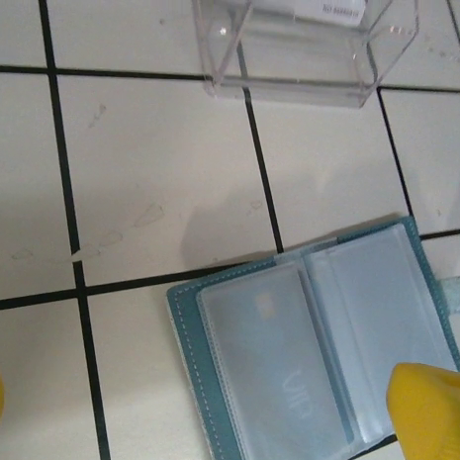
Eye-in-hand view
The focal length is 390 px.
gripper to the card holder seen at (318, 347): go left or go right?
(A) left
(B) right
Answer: B
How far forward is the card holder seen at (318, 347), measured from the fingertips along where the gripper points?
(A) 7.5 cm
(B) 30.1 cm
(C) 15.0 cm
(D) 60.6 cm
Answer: A
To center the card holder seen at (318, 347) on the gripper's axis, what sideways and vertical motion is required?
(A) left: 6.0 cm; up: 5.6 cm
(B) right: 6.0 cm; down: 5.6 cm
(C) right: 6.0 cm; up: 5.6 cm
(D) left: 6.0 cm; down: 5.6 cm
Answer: B
